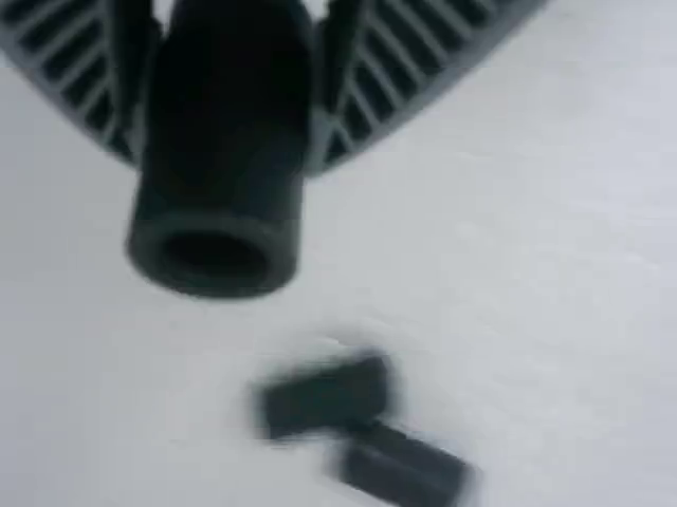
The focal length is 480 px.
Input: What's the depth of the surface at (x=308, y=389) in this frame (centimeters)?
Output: 22.8 centimeters.
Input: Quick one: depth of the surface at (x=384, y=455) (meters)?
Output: 0.212 meters.
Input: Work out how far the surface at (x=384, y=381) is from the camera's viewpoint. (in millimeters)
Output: 226 millimeters.
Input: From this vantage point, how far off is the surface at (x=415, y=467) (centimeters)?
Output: 21.0 centimeters.
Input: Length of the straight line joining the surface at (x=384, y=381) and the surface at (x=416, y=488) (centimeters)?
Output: 4.7 centimeters.
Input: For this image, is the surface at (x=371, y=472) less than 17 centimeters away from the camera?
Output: No.
